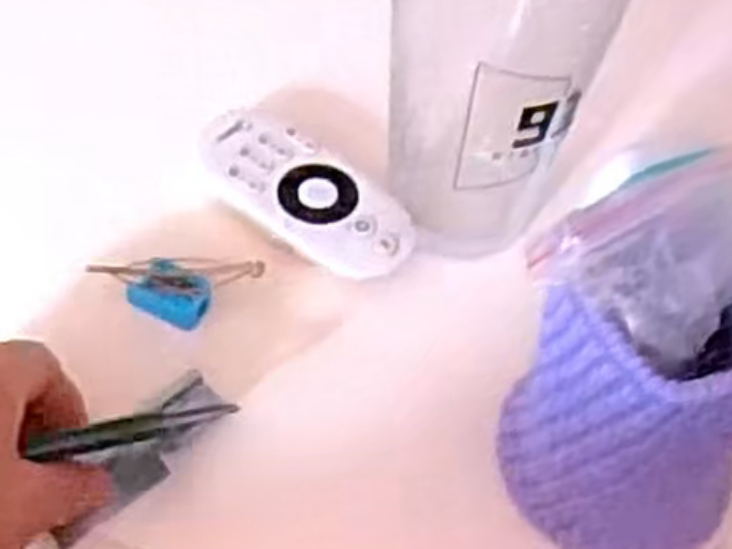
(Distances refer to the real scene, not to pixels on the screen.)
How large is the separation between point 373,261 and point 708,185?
6.30 inches

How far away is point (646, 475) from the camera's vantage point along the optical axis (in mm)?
354

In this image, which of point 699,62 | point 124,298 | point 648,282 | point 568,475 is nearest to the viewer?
point 648,282

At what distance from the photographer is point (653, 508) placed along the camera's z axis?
377 mm

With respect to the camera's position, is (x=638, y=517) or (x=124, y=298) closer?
(x=638, y=517)

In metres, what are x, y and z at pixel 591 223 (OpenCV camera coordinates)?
(0.064, -0.014, 0.332)

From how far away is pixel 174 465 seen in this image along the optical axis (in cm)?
40.8

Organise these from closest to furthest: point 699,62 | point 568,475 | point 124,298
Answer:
point 568,475
point 124,298
point 699,62

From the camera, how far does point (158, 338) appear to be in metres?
0.443

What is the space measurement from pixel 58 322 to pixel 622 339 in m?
0.223

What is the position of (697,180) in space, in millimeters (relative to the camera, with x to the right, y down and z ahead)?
(93, -26, 331)

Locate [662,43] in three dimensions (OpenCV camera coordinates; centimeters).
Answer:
(15.0, -11.7, 59.8)

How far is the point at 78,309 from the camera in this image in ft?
1.455

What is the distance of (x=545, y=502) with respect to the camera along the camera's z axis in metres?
0.392

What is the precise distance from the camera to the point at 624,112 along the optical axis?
0.557m

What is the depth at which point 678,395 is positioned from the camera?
0.329 metres

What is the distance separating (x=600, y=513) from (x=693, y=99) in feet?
0.836

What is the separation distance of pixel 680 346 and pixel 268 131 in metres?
0.220

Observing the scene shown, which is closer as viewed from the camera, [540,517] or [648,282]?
[648,282]

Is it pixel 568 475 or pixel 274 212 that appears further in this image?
pixel 274 212

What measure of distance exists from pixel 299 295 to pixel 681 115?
21.4 centimetres

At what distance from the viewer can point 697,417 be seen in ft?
1.106
